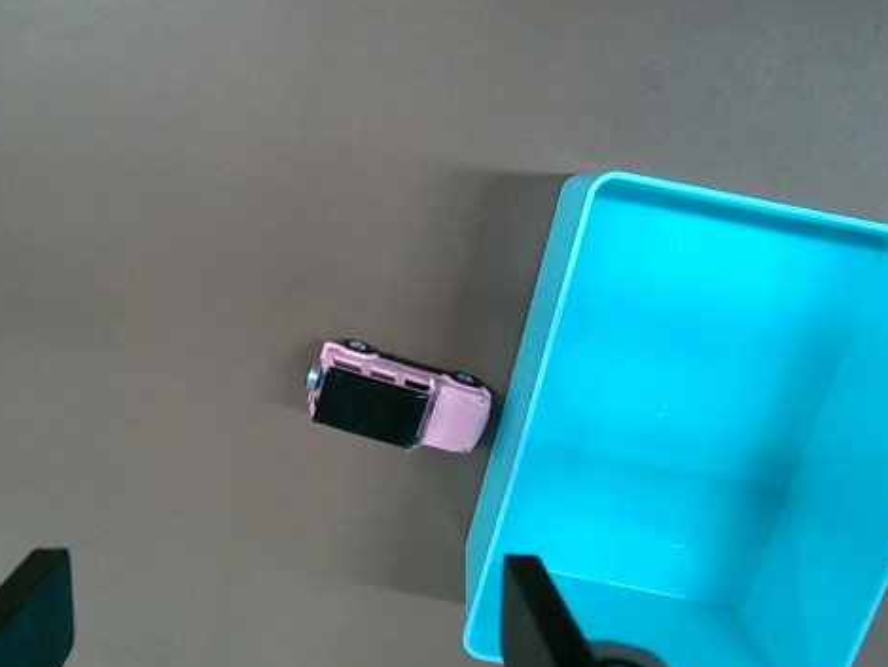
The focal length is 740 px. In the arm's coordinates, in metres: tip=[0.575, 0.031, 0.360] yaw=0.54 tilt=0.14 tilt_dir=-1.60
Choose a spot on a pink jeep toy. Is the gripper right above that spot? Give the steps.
Pink jeep toy: at (368, 393)
Going straight down, the gripper lands at: (359, 270)
Offset right in the image ≈ 0.008 m
Offset up in the image ≈ -0.069 m
Image right, in the arm's axes = (cos(yaw), sin(yaw)) = (cos(0.54), sin(0.54)) = (0.858, 0.514)
Image up, in the arm's axes = (-sin(yaw), cos(yaw)) = (-0.514, 0.858)
Move = offset right × image right + offset up × image up = 0.008 × (0.858, 0.514) + (-0.069) × (-0.514, 0.858) = (0.042, -0.055) m
Target = tip + move = (0.575, 0.031) + (0.042, -0.055) = (0.617, -0.024) m
Length of the move = √(0.042² + (-0.055)²) = 0.069 m
Lined up (within 0.02 m)? 0.069 ≥ 0.02, so no
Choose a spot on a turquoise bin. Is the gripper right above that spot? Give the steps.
Turquoise bin: at (718, 450)
Going straight down, the gripper lands at: (359, 270)
Offset right in the image ≈ 0.249 m
Offset up in the image ≈ -0.125 m
Image right, in the arm's axes = (cos(yaw), sin(yaw)) = (cos(0.54), sin(0.54)) = (0.858, 0.514)
Image up, in the arm's axes = (-sin(yaw), cos(yaw)) = (-0.514, 0.858)
Move = offset right × image right + offset up × image up = 0.249 × (0.858, 0.514) + (-0.125) × (-0.514, 0.858) = (0.278, 0.021) m
Target = tip + move = (0.575, 0.031) + (0.278, 0.021) = (0.853, 0.052) m
Length of the move = √(0.278² + 0.021²) = 0.279 m
Lined up (within 0.02 m)? 0.279 ≥ 0.02, so no
